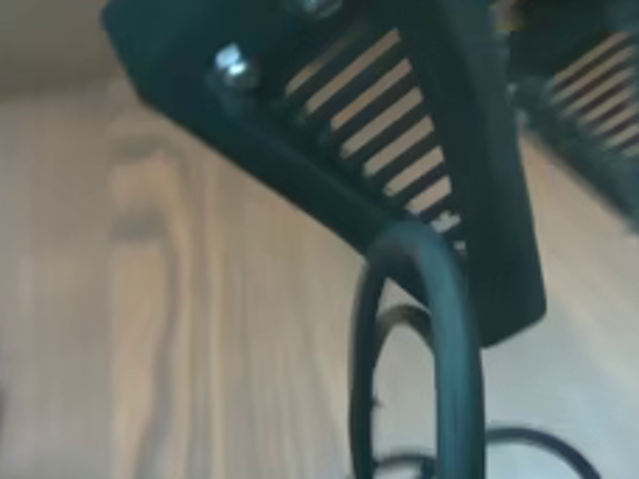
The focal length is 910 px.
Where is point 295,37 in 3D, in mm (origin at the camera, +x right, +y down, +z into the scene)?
(-3, -33, 148)

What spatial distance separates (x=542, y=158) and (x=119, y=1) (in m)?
0.57

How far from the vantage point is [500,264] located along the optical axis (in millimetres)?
140

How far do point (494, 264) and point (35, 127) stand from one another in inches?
31.89

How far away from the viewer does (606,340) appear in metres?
0.51

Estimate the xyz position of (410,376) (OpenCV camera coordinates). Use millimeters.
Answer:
(53, 78, 518)

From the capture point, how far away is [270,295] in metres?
0.61

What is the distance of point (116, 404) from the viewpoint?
0.55 meters

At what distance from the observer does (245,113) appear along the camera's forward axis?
0.15 m

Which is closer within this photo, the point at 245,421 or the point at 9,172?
the point at 245,421

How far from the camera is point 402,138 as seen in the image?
152 millimetres

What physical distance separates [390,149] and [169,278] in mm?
505

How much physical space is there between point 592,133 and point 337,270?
397 millimetres

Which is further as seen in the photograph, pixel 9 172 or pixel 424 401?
pixel 9 172

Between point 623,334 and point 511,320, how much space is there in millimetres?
398

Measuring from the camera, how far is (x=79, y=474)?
1.675 ft

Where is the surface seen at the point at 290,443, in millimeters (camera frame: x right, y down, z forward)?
(-14, 109, 495)

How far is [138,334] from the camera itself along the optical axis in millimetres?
600

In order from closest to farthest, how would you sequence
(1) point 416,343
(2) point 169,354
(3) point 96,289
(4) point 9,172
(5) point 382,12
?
1. (5) point 382,12
2. (1) point 416,343
3. (2) point 169,354
4. (3) point 96,289
5. (4) point 9,172

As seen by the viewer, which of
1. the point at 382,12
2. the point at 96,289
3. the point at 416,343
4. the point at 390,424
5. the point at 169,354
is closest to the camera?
the point at 382,12

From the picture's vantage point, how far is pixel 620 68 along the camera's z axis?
220 mm

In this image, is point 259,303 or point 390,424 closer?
point 390,424

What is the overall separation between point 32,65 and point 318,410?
59.0 cm
